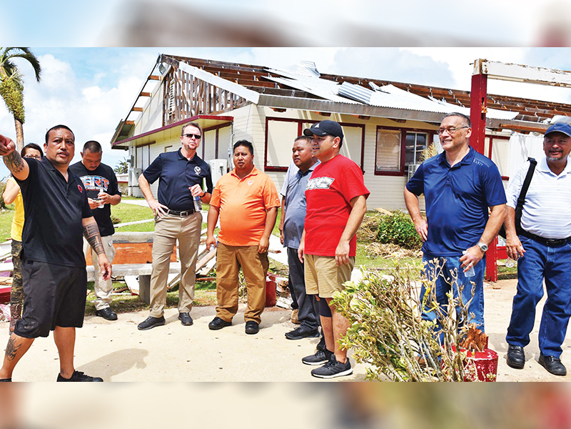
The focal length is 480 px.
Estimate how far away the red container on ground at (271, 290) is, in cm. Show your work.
Edge pixels: (271, 274), (270, 307)
Actual size ≈ 39.2 cm
Apparent size = √((271 - 270)² + (307 - 274)²) = 33 px
Distance = focal length · actual size / apparent size = 480 · 39.2 / 33 = 570.2 cm
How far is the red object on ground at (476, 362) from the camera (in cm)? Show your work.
Edge pixels: (464, 364), (497, 364)
Actual size ≈ 20.0 cm
Apparent size = 497 - 464 = 33 px
Distance = focal length · actual size / apparent size = 480 · 20.0 / 33 = 290.9 cm
